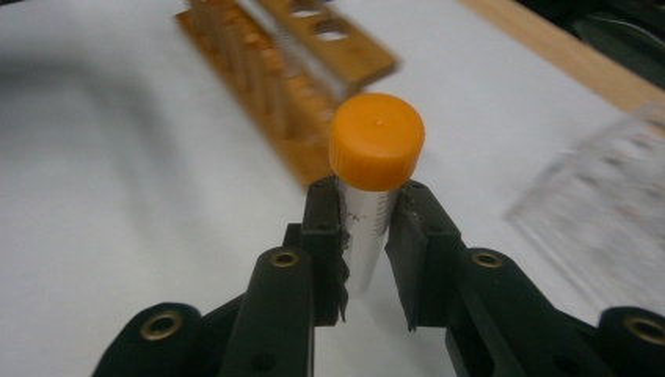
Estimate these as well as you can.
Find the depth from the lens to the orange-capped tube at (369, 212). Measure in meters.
0.082 m
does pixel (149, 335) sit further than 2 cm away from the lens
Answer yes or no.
yes
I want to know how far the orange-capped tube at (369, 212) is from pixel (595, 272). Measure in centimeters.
20.2 cm
